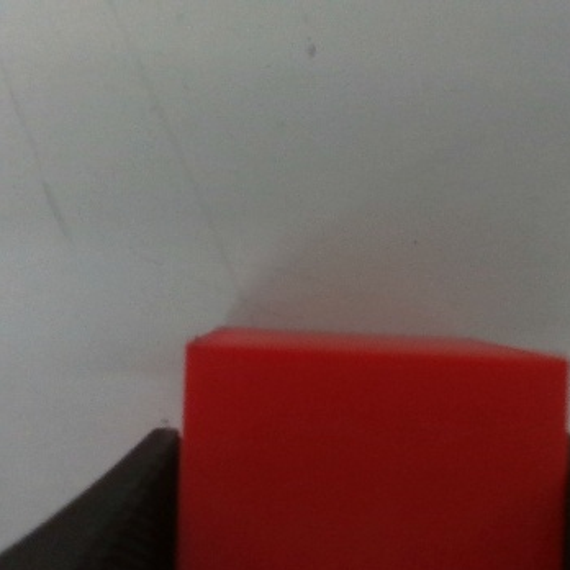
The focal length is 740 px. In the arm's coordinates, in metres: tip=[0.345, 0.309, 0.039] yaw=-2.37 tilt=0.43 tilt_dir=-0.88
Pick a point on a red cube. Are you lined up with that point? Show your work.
Red cube: at (374, 459)
Going straight down, the gripper lands at: (354, 490)
Offset right in the image ~ 0.001 m
Offset up in the image ~ 0.008 m
Image right, in the arm's axes = (cos(yaw), sin(yaw)) = (cos(-2.37), sin(-2.37)) = (-0.717, -0.697)
Image up, in the arm's axes = (-sin(yaw), cos(yaw)) = (0.697, -0.717)
Move = offset right * image right + offset up * image up = 0.001 * (-0.717, -0.697) + 0.008 * (0.697, -0.717) = (0.005, -0.006) m
New position = tip + move = (0.345, 0.309) + (0.005, -0.006) = (0.350, 0.303) m
Length of the move = sqrt(0.005**2 + (-0.006)**2) = 0.008 m
Lined up (within 0.02 m)? 0.008 < 0.02, so yes
